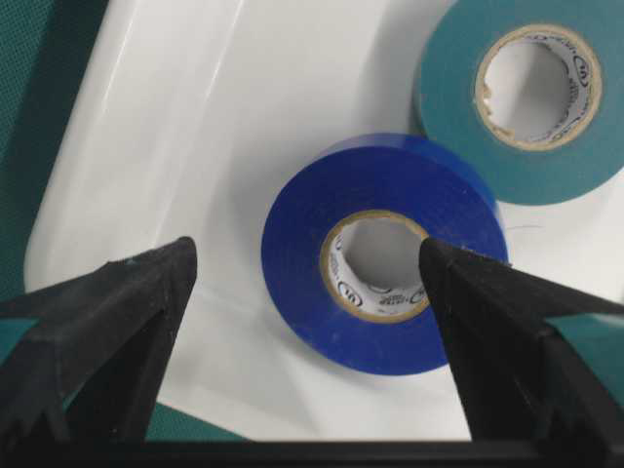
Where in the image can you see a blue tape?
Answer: (382, 252)
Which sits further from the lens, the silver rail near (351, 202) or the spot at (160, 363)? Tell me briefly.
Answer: I don't see a silver rail.
